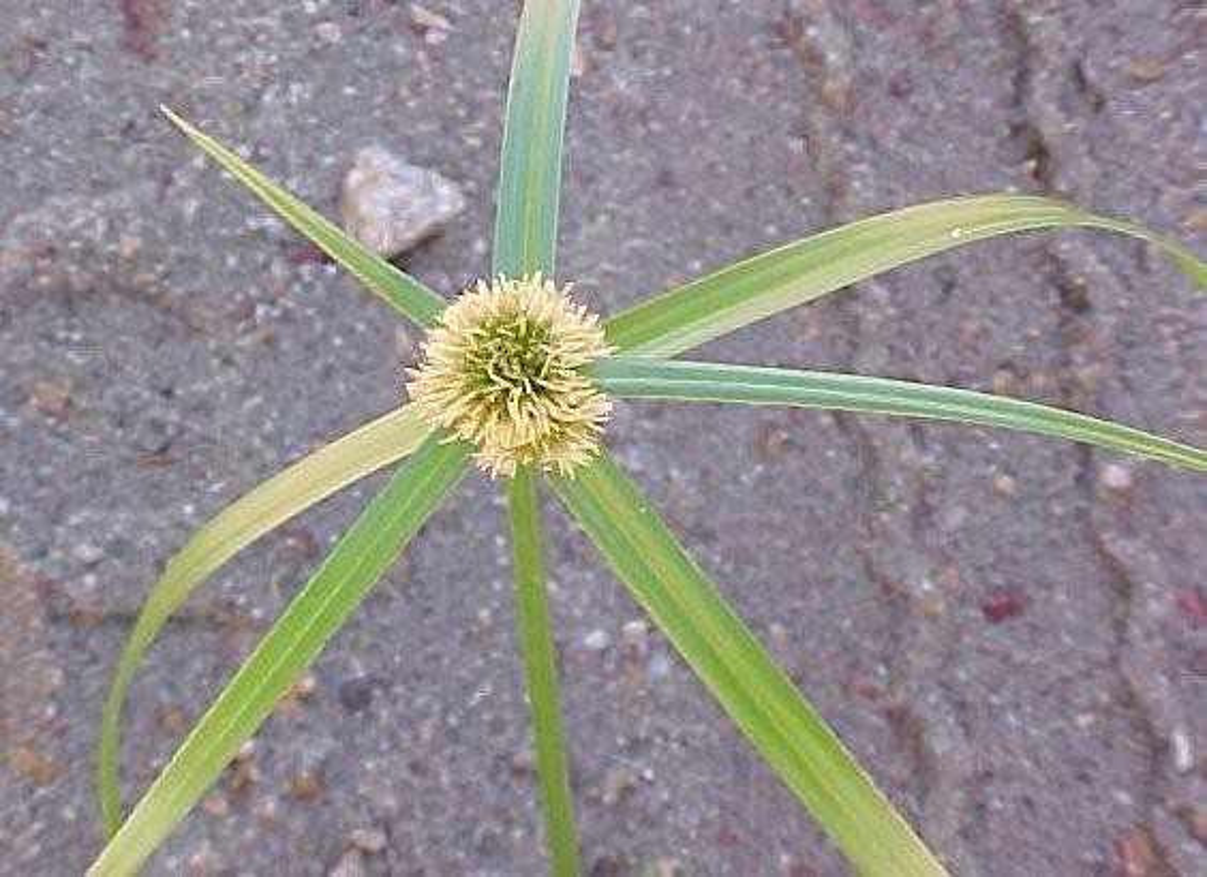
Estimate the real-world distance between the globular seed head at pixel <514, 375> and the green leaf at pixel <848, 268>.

2.8cm

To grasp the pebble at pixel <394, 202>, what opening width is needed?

1.0cm

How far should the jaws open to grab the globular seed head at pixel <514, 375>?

1.5cm

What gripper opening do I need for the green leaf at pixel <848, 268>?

0.4cm

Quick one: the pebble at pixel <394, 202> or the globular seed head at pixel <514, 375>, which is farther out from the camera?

the pebble

